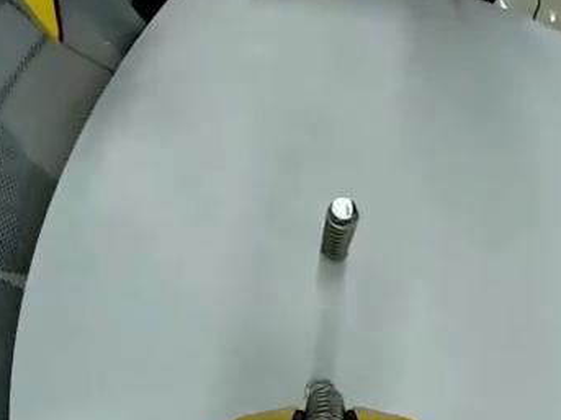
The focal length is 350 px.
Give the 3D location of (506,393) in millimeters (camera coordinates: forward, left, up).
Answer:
(159, -140, -110)

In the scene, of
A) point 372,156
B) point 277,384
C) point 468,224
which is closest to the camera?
point 277,384

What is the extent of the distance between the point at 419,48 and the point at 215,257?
265 mm

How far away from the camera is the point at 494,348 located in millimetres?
173

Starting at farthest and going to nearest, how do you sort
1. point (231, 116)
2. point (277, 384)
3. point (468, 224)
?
point (231, 116) > point (468, 224) > point (277, 384)

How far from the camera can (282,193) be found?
227mm

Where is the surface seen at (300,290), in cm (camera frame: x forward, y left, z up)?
(19.9, -1.1, -4.7)

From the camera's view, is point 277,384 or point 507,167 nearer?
point 277,384

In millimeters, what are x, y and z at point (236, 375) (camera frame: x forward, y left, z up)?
(180, 27, -92)

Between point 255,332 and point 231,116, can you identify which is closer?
point 255,332

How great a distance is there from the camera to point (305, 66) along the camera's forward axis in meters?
0.280

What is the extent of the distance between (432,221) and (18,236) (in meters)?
0.342

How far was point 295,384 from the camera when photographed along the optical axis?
0.175 m

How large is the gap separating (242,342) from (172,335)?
0.145ft

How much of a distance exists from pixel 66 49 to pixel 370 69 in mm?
291

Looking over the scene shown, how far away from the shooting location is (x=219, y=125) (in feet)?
0.842

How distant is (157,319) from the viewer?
197mm

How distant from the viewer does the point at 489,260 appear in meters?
0.197

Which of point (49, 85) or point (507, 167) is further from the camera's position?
point (49, 85)

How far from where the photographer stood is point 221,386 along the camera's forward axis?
6.98 inches

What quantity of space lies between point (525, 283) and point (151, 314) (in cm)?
24.8

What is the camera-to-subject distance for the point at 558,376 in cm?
15.7

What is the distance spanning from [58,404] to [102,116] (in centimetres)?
23.5
